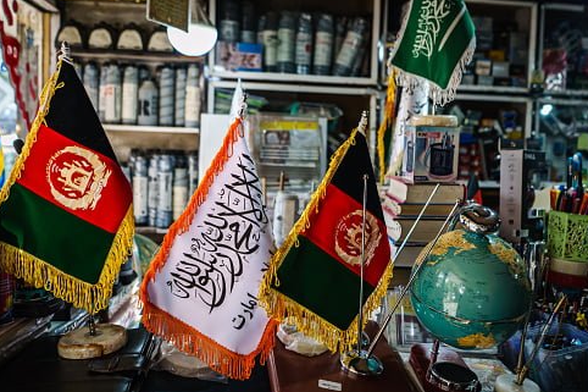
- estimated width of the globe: 17.4 cm.
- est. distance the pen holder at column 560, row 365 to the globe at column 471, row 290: 20.6 cm.
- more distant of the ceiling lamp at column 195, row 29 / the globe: The ceiling lamp.
